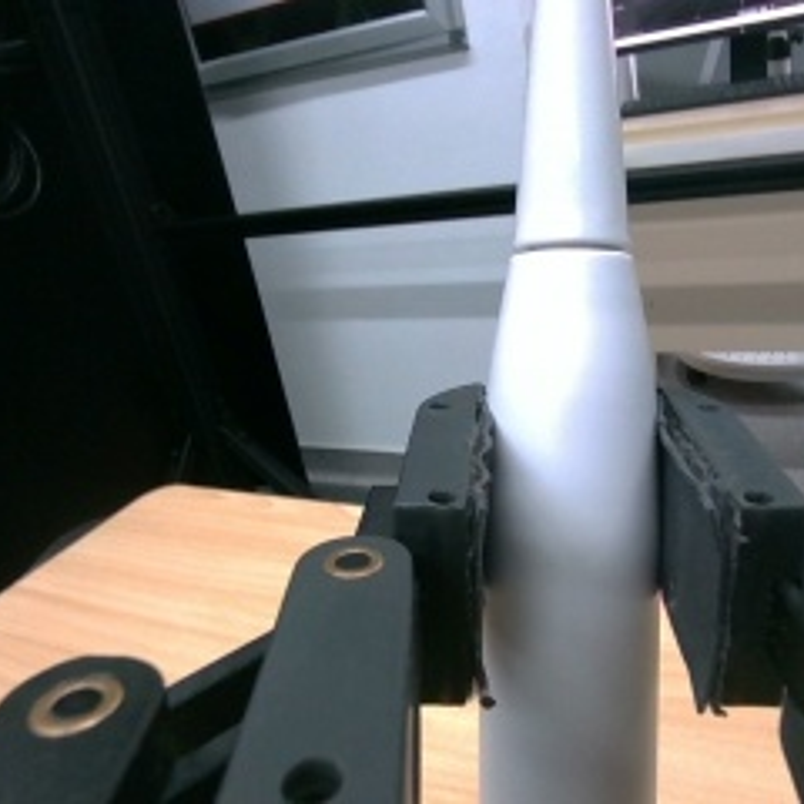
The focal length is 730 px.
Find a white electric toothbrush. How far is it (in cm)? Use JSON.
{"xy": [571, 611], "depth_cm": 9.4}
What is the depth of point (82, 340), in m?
1.36
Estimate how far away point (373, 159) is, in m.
1.42
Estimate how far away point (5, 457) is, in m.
1.24
